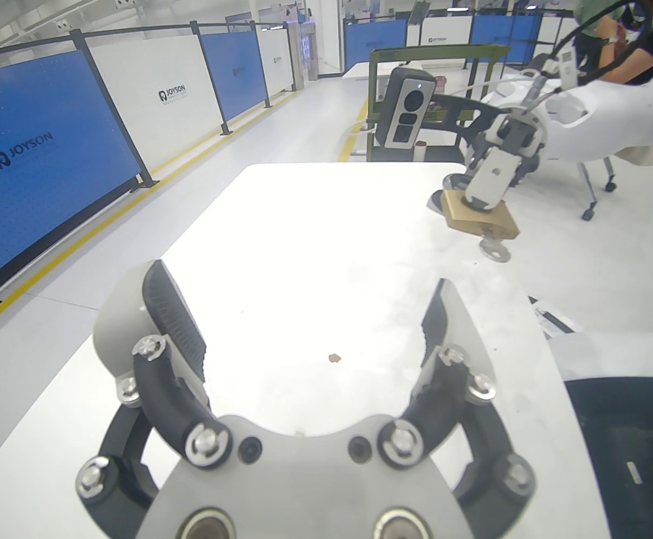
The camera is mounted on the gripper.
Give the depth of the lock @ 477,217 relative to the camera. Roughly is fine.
about 6 inches

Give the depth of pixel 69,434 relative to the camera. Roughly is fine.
about 9 inches

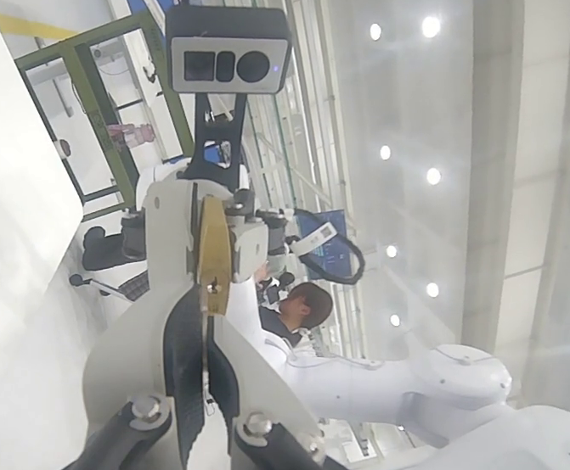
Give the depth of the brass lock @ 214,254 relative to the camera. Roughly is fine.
about 6 inches

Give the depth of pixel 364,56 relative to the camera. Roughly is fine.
about 202 inches

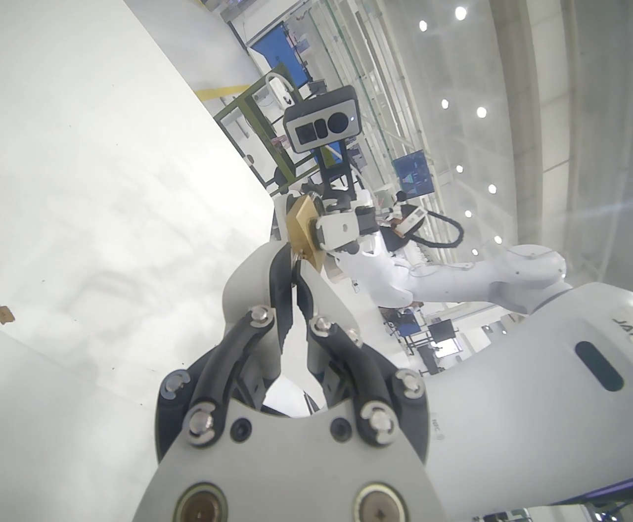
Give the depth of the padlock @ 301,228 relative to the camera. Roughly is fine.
about 5 inches

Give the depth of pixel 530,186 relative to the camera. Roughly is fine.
about 142 inches

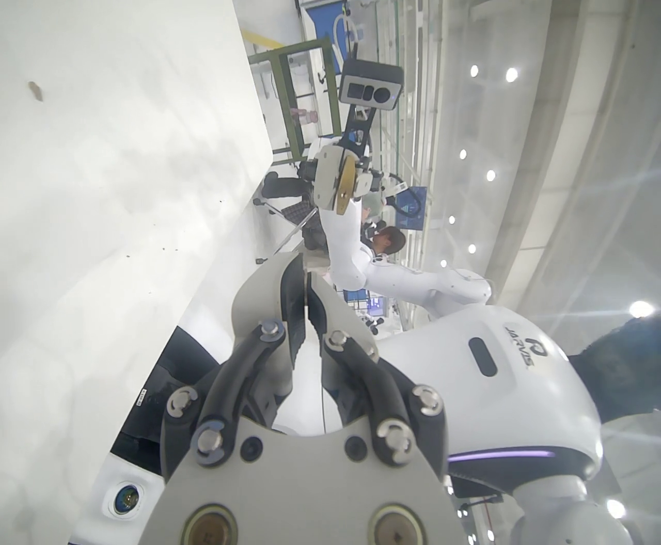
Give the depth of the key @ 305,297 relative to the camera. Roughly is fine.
about 5 inches

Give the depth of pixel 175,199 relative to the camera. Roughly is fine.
about 12 inches

